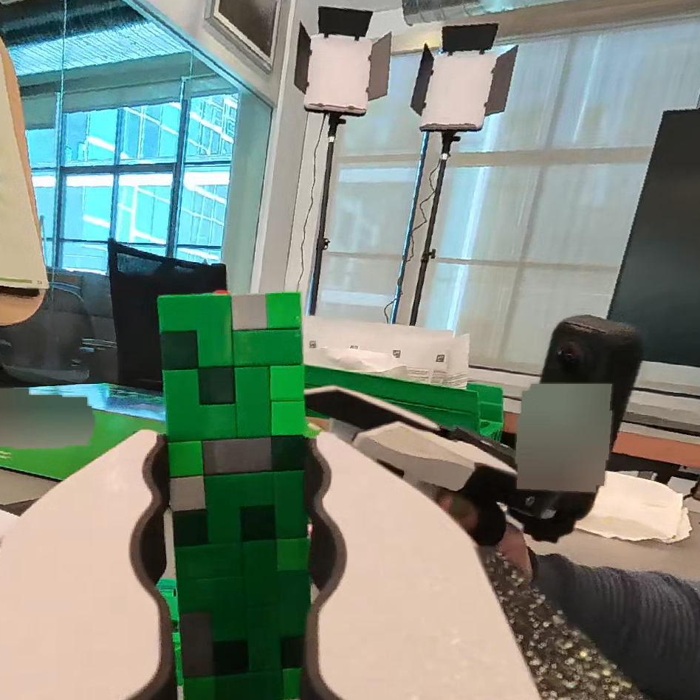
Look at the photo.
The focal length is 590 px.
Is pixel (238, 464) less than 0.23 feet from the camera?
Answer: no
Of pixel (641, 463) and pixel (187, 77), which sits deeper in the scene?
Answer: Pixel (187, 77) is further away.
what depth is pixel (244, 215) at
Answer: Approximately 16 feet.
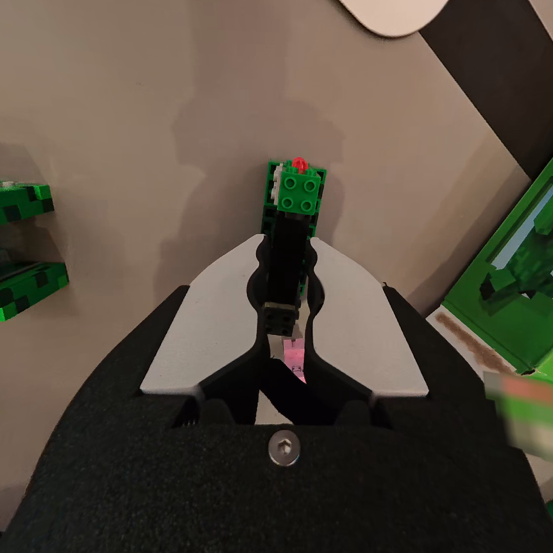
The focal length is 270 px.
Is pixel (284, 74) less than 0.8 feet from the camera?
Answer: yes
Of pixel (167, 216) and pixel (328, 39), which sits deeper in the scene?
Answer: Pixel (167, 216) is further away.
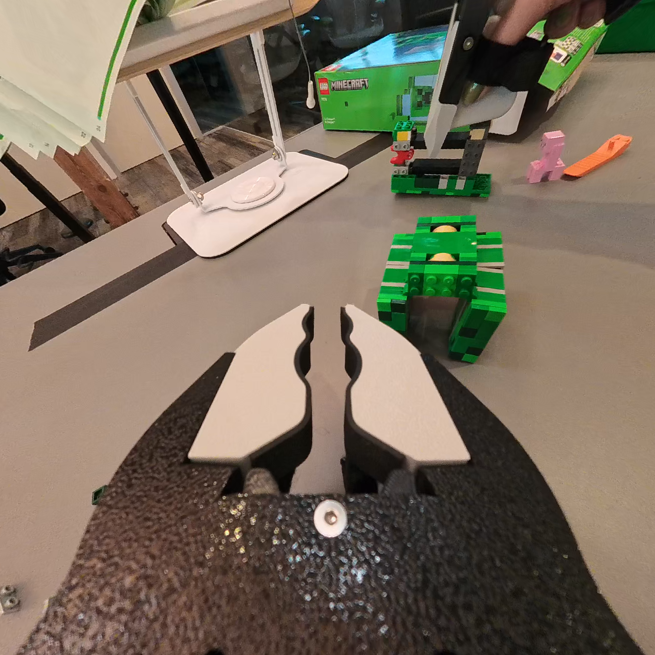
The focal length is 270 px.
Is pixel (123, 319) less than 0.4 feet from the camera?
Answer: no
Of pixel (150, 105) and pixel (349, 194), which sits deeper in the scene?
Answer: Pixel (150, 105) is further away.
